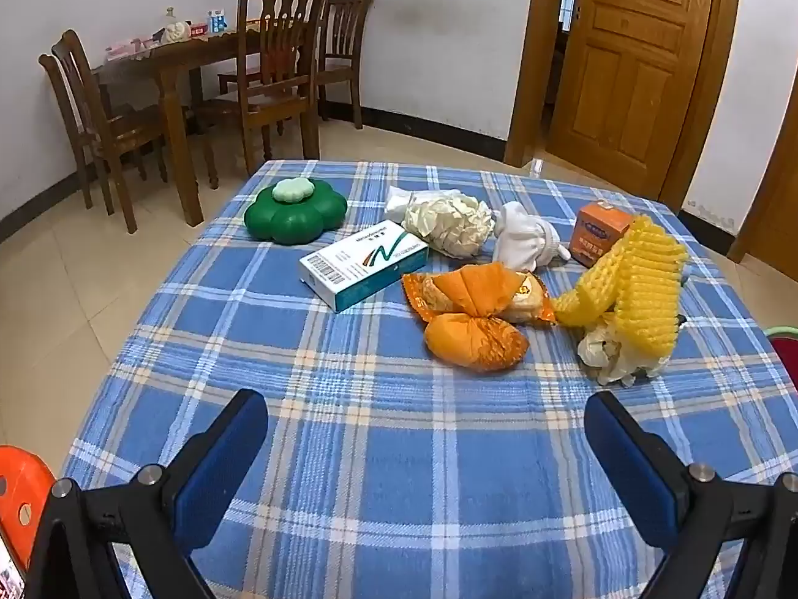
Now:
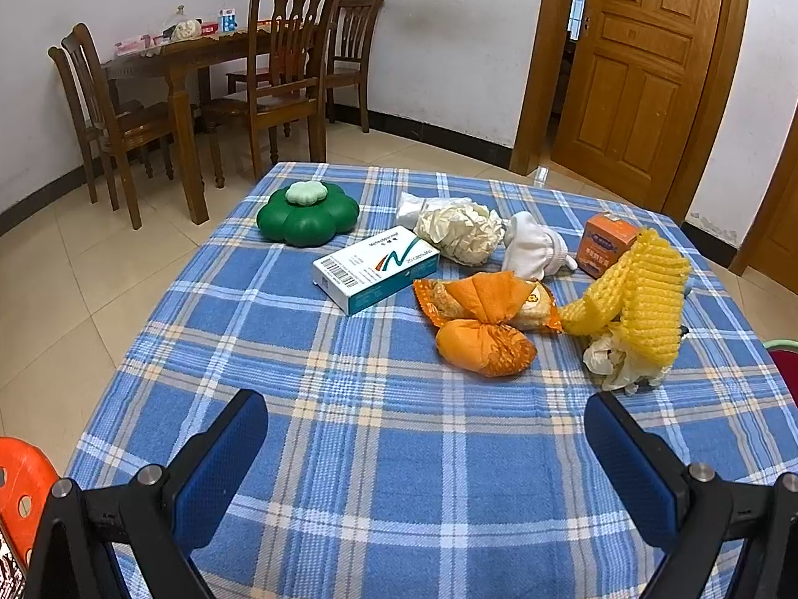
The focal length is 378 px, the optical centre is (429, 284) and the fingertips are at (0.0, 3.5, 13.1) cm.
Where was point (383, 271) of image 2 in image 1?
[370, 266]
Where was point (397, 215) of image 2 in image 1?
[385, 209]
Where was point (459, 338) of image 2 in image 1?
[448, 332]
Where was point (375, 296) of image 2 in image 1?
[363, 292]
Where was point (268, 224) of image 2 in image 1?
[255, 223]
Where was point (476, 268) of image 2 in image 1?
[466, 260]
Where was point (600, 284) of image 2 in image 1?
[593, 274]
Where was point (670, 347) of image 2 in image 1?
[667, 336]
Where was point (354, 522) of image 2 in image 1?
[343, 524]
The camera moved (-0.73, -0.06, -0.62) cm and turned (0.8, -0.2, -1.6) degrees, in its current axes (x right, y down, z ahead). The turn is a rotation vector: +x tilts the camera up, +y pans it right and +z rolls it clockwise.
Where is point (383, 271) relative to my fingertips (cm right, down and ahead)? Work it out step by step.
Same point in image 1: (370, 266)
Lens distortion: small
With the camera's turn undone = (370, 266) rotated by (-0.8, 0.2, 1.6) degrees = (372, 270)
Parallax in x = 372 - 383 = -11 px
Pixels from centre = 372 - 429 = -57 px
Depth = (focal length * move right - pixels from centre * move ahead) / parallax = (378 * (-0.73) - (-57) * (-0.62)) / (-11) = (-275.94 - 35.34) / (-11) = -311.28 / (-11) = 28.3 cm
Right of the camera = (x - centre x) * depth / focal length = (383 - 429) * 28.3 / 378 = -3.4 cm
Down from the camera = (y - centre y) * depth / focal length = (271 - 284) * 28.3 / 378 = -1.0 cm
Offset = (right, down, depth) - fingertips = (-3.4, -1.0, 28.3) - (0.0, 3.5, 13.1) = (-3.4, -4.5, 15.2) cm
Is that point where the fingertips would close? no
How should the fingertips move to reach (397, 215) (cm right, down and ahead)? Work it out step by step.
Same point in image 1: (385, 209)
Lens distortion: small
With the camera's turn undone = (385, 209) rotated by (-0.8, 0.2, 1.6) degrees = (388, 213)
Parallax in x = 388 - 397 = -9 px, too small to triangulate
Estimated depth: about 35.0 cm
Right of the camera = (x - centre x) * depth / focal length = (397 - 429) * 35.0 / 378 = -3.0 cm
Down from the camera = (y - centre y) * depth / focal length = (215 - 284) * 35.0 / 378 = -6.4 cm
Offset = (right, down, depth) - fingertips = (-3.0, -6.4, 35.0) - (0.0, 3.5, 13.1) = (-3.0, -9.9, 21.9) cm
Is that point where the fingertips would close? no
